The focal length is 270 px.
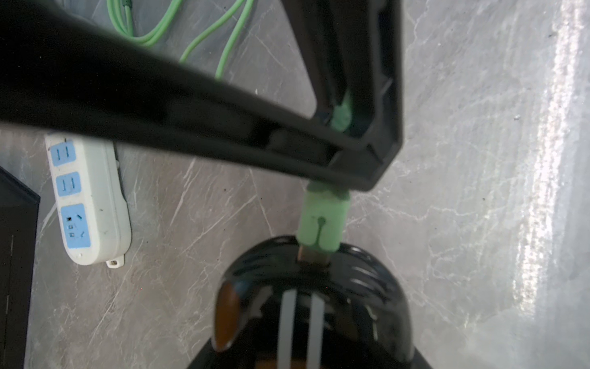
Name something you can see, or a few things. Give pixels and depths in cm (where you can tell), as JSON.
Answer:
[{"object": "cable", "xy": [165, 20]}, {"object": "power strip", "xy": [87, 200], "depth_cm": 22.2}, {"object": "shaver", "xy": [311, 304], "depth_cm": 6.0}, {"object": "green plug", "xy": [323, 216], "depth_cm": 6.3}]

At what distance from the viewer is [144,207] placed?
0.238 metres

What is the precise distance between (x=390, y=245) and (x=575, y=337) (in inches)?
3.67

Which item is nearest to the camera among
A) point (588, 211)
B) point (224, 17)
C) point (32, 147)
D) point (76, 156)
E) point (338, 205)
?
point (338, 205)

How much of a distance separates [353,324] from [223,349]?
3.6 cm

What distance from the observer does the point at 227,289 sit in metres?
0.072

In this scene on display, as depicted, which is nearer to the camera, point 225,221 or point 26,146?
point 225,221

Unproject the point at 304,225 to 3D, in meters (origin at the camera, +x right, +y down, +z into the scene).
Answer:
(0.002, 0.010, 0.066)

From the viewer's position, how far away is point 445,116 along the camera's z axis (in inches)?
5.46

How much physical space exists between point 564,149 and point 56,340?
1.569 feet

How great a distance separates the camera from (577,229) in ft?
0.389

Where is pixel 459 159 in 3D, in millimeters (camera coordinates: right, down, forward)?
(86, -12, 137)

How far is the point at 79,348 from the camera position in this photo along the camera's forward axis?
29.8cm

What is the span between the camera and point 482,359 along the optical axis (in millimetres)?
138

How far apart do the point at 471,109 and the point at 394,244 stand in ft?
0.255

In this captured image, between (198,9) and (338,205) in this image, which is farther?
(198,9)

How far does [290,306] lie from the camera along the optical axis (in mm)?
61

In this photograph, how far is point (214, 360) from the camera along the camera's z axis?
76 millimetres
